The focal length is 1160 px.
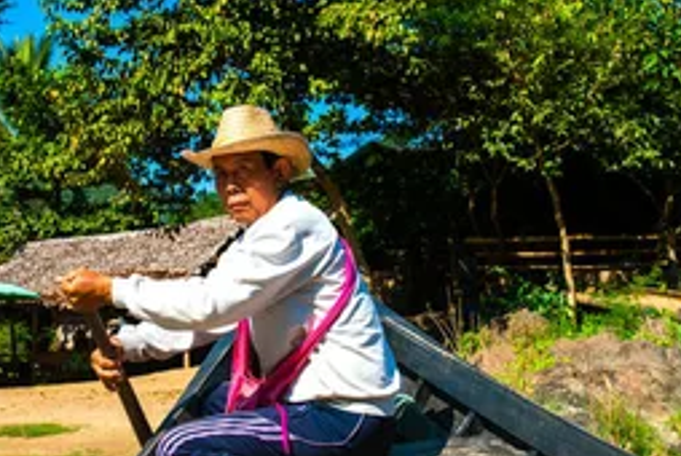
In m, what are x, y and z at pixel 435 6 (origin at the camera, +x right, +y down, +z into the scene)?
(1.52, -3.55, 18.66)

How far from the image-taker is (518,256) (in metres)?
20.1

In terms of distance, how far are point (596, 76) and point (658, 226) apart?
330cm

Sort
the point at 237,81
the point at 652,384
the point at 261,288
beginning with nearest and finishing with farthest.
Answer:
1. the point at 261,288
2. the point at 652,384
3. the point at 237,81

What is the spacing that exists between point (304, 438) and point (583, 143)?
15.6 metres

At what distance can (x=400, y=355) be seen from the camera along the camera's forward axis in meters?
5.67

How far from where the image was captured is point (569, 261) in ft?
61.6

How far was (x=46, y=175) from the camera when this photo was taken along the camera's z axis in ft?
59.7

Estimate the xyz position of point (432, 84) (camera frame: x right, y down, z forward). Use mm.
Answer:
(1483, -2307, 18700)

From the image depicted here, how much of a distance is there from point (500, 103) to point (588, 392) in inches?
249

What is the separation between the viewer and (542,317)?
58.4 feet

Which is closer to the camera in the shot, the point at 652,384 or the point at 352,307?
the point at 352,307

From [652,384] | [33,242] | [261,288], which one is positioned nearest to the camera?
[261,288]

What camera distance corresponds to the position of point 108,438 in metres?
14.3

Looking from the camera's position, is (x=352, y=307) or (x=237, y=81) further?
(x=237, y=81)

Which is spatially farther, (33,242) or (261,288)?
(33,242)

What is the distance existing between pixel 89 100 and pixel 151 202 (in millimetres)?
2571

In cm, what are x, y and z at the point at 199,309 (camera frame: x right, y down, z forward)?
(-42, 24, 346)

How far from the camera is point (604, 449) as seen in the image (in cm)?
363

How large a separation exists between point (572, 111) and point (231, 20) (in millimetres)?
5344

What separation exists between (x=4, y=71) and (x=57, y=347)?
6.88m

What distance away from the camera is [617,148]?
18102mm

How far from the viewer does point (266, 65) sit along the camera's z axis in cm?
1564
